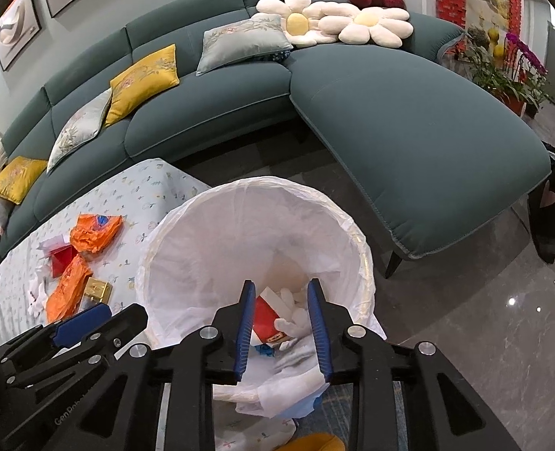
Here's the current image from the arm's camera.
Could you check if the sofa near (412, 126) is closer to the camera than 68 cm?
yes
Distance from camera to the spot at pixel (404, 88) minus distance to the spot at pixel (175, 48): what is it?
-40.4 cm
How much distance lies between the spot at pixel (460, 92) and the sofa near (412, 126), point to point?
34.1 cm
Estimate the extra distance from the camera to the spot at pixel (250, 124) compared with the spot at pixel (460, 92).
39.9 cm
